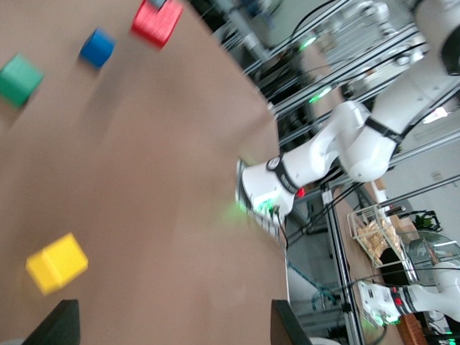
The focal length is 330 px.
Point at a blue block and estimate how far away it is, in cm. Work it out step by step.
Pixel: (96, 50)
Edges: (88, 61), (108, 36)
Apparent size = sqrt((108 - 88)^2 + (61 - 36)^2) = 32 px
Real size: about 6.9 cm
Distance = focal length * real size / apparent size = 330 * 6.9 / 32 = 71.2 cm
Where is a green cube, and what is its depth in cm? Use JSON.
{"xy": [18, 79], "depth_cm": 50.5}
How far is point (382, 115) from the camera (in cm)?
79.1
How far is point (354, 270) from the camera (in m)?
1.768
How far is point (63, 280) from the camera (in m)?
0.415
